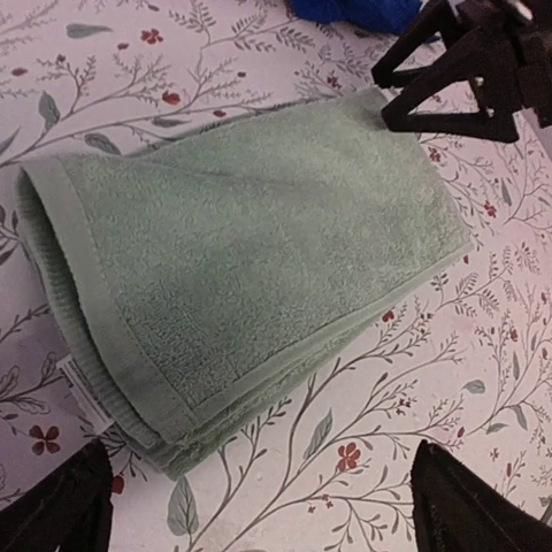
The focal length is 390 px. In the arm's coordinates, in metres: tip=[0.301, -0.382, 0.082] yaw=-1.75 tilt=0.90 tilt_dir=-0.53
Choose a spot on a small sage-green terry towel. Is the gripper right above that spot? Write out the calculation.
Small sage-green terry towel: pixel (214, 263)
Spot straight below the gripper: (195, 447)
Offset right in the picture: about 0.001 m
Offset up in the picture: about 0.078 m
Picture right, in the arm's axes = (cos(yaw), sin(yaw)) = (cos(-1.75), sin(-1.75)) = (-0.178, -0.984)
Picture up, in the arm's axes = (-sin(yaw), cos(yaw)) = (0.984, -0.178)
Move = offset right * picture right + offset up * picture up = 0.001 * (-0.178, -0.984) + 0.078 * (0.984, -0.178) = (0.077, -0.015) m
Target = tip + move = (0.301, -0.382) + (0.077, -0.015) = (0.378, -0.397) m
Length of the move = sqrt(0.077^2 + (-0.015)^2) = 0.078 m
Lined up (within 0.02 m)? 0.078 >= 0.02, so no
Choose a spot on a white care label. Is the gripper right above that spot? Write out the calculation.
White care label: pixel (97, 414)
Spot straight below the gripper: (195, 447)
Offset right in the picture: about -0.043 m
Offset up in the picture: about 0.012 m
Picture right, in the arm's axes = (cos(yaw), sin(yaw)) = (cos(-1.75), sin(-1.75)) = (-0.178, -0.984)
Picture up, in the arm's axes = (-sin(yaw), cos(yaw)) = (0.984, -0.178)
Move = offset right * picture right + offset up * picture up = -0.043 * (-0.178, -0.984) + 0.012 * (0.984, -0.178) = (0.019, 0.040) m
Target = tip + move = (0.301, -0.382) + (0.019, 0.040) = (0.320, -0.342) m
Length of the move = sqrt(0.019^2 + 0.040^2) = 0.044 m
Lined up (within 0.02 m)? 0.044 >= 0.02, so no
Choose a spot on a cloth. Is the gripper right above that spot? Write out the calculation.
Cloth: pixel (377, 16)
Spot straight below the gripper: (195, 447)
Offset right in the picture: about 0.144 m
Offset up in the picture: about 0.365 m
Picture right, in the arm's axes = (cos(yaw), sin(yaw)) = (cos(-1.75), sin(-1.75)) = (-0.178, -0.984)
Picture up, in the arm's axes = (-sin(yaw), cos(yaw)) = (0.984, -0.178)
Move = offset right * picture right + offset up * picture up = 0.144 * (-0.178, -0.984) + 0.365 * (0.984, -0.178) = (0.334, -0.207) m
Target = tip + move = (0.301, -0.382) + (0.334, -0.207) = (0.635, -0.589) m
Length of the move = sqrt(0.334^2 + (-0.207)^2) = 0.393 m
Lined up (within 0.02 m)? 0.393 >= 0.02, so no
